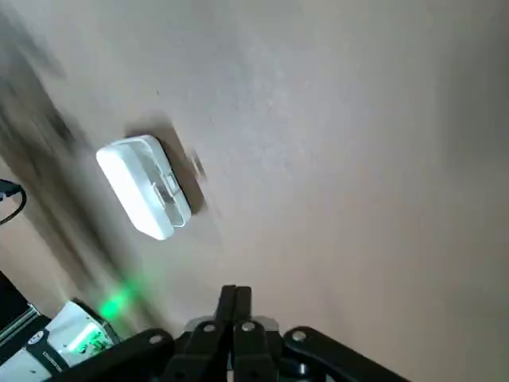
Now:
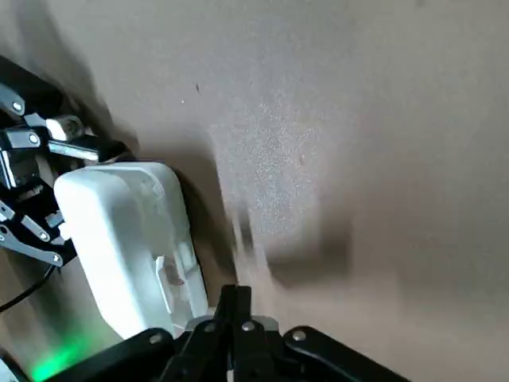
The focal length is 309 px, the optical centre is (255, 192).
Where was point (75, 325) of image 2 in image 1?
[122, 257]
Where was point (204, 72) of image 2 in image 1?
[157, 85]
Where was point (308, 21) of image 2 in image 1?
[193, 59]
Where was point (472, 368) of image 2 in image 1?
[304, 205]
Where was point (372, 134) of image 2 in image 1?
[232, 105]
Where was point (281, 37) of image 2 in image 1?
[185, 67]
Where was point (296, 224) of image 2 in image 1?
[217, 154]
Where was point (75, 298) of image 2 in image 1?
[118, 236]
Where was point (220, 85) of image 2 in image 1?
[166, 91]
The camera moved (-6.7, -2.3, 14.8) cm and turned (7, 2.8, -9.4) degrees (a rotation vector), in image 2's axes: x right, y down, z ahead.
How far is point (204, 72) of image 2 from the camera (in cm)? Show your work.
Match in image 1: (157, 85)
Lens distortion: small
With the camera's turn undone = (157, 85) rotated by (-7, -2.8, 9.4) degrees = (160, 109)
Shift in x = 160 − 204 = -44 px
Pixels from centre = 160 − 255 = -95 px
Depth = (focal length × move right − pixels from centre × move ahead) ÷ shift = (309 × (-6.7) − (-95) × 14.8) ÷ (-44) = (-2070.3 − (-1406)) ÷ (-44) = -664.3 ÷ (-44) = 15.1 cm
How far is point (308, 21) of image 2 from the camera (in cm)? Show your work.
Match in image 1: (193, 59)
Lens distortion: small
With the camera's turn undone = (193, 59) rotated by (-7, -2.8, 9.4) degrees = (199, 92)
Shift in x = 199 − 308 = -109 px
Pixels from centre = 199 − 255 = -56 px
Depth = (focal length × move right − pixels from centre × move ahead) ÷ shift = (309 × (-6.7) − (-56) × 14.8) ÷ (-109) = (-2070.3 − (-828.8)) ÷ (-109) = -1241.5 ÷ (-109) = 11.4 cm
